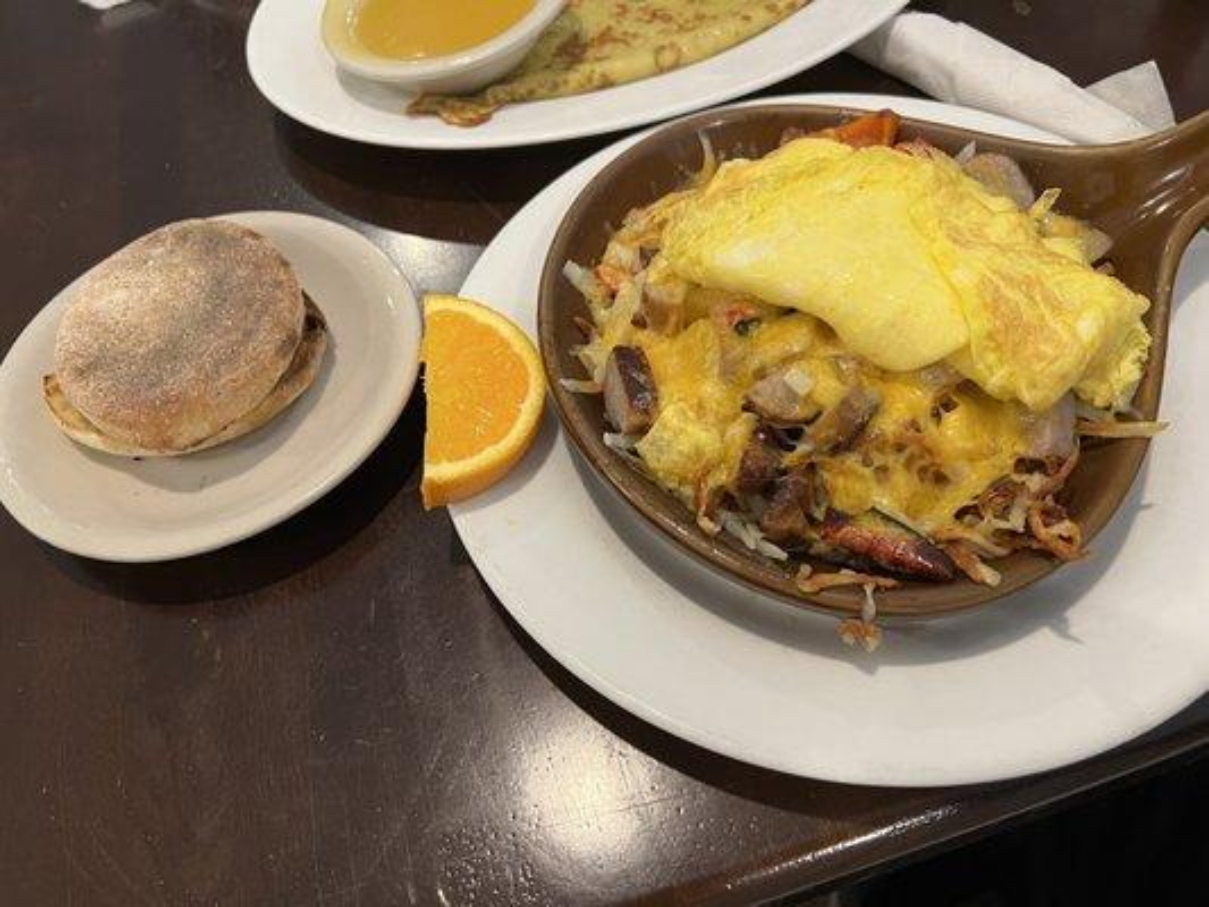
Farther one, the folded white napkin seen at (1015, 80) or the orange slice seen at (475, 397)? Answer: The folded white napkin
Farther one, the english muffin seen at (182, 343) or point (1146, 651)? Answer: The english muffin seen at (182, 343)
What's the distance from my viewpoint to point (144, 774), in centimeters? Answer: About 48.4 centimeters
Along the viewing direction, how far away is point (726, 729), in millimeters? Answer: About 444 millimeters
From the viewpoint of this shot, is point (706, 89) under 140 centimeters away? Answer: Yes
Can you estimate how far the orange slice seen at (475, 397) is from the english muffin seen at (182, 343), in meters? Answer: About 0.105 meters
